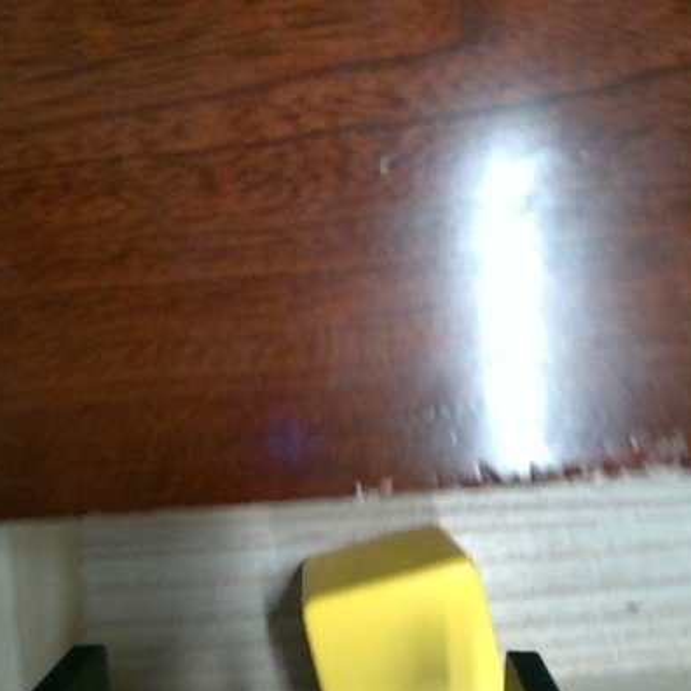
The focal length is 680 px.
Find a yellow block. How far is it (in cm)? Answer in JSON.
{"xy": [402, 643], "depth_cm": 18.1}
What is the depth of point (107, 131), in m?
0.137
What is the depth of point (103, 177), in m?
0.137
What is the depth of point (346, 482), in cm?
14.0
